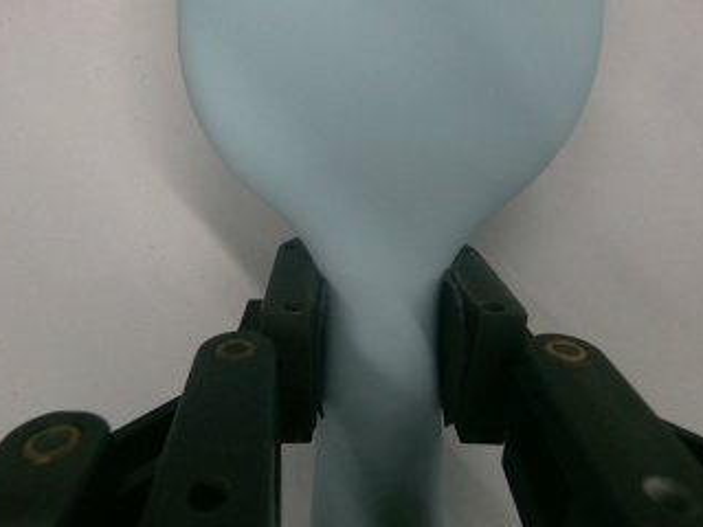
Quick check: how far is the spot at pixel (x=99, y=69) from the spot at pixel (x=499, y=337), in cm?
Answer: About 10.7 cm
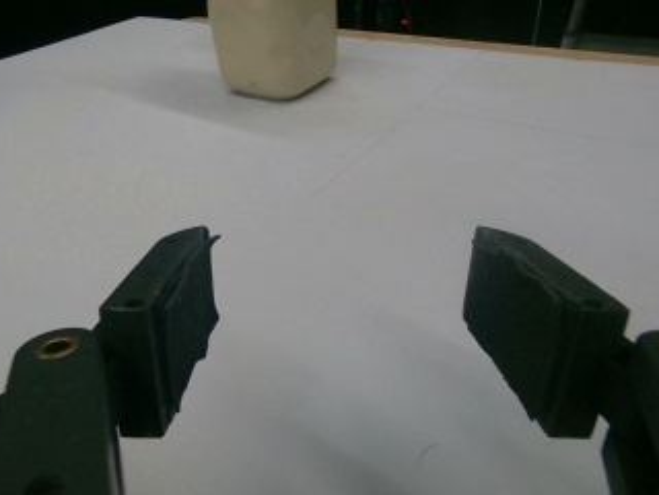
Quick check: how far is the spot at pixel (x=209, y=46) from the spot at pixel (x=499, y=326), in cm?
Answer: About 49.6 cm
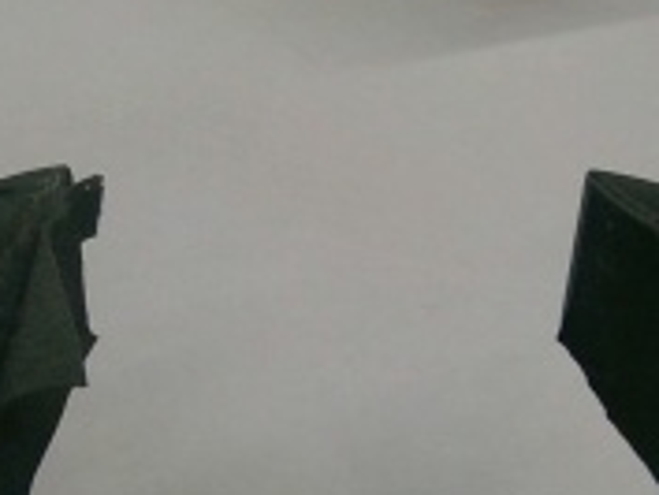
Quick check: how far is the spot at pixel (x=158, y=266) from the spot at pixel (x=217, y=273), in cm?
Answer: About 1.4 cm
